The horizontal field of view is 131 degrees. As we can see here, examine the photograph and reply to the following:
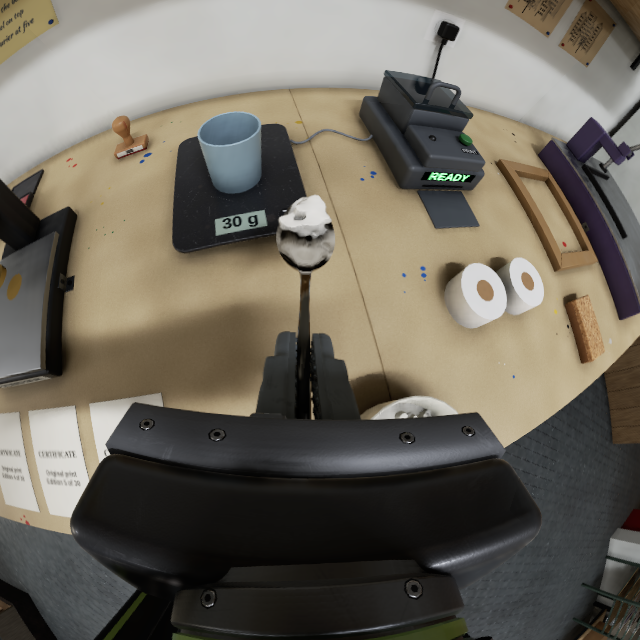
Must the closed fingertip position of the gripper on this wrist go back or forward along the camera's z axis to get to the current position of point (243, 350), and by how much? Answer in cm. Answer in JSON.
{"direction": "forward", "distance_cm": 11.9}

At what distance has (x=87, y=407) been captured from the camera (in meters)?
0.238

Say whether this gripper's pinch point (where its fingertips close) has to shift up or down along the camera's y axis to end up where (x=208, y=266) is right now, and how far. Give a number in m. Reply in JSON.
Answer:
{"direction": "up", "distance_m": 0.078}

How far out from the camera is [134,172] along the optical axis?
33.3 centimetres

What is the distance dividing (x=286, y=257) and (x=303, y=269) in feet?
0.047

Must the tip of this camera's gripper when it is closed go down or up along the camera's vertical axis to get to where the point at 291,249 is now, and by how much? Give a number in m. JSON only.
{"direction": "up", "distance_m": 0.064}

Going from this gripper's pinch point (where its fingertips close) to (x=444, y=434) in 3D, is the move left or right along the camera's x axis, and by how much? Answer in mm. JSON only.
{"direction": "right", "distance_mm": 45}

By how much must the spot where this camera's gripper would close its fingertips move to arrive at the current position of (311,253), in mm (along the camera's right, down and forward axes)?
(4, -62, 26)

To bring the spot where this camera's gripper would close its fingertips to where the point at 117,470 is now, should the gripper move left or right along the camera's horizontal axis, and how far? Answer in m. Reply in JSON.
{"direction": "left", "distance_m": 0.037}

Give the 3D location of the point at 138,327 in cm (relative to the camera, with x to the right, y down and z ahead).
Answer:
(-20.6, 0.9, 27.3)

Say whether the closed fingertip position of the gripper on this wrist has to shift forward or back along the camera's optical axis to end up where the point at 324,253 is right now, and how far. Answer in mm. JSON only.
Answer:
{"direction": "forward", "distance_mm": 22}

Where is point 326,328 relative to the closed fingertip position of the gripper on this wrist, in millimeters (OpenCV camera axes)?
(17, -7, 135)

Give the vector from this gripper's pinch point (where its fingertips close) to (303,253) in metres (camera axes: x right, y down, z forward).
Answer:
(-0.001, -0.061, 0.025)

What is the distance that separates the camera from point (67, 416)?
22.8 cm

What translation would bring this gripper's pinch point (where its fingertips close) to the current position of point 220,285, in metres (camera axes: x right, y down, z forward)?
(-0.101, -0.054, 0.135)

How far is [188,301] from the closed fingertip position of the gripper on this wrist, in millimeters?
189

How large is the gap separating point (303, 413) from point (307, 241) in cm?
11.5

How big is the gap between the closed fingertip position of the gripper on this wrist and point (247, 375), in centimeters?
13.5

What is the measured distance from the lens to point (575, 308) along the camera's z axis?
1.092 ft
